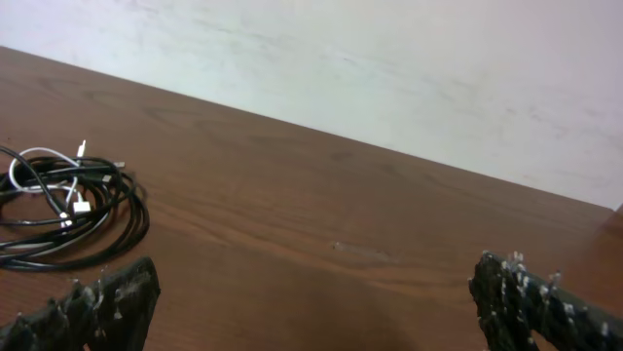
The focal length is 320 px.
Of the spot at (483, 223) and the spot at (458, 146), the shallower in depth is the spot at (483, 223).
In camera coordinates, the spot at (64, 61) has a depth of 63.9cm.
Seen from the camera, the spot at (313, 40) lies at a depth of 54.6cm.
As far as I can tell, the spot at (494, 207) is 51.4cm from the camera.
As far as I can tell, the spot at (81, 185) is 33.7cm from the camera.
The picture puts the spot at (79, 28) at a depth of 60.1cm.
The segment joining the spot at (81, 185) and the spot at (64, 61) has a length of 46.3cm.
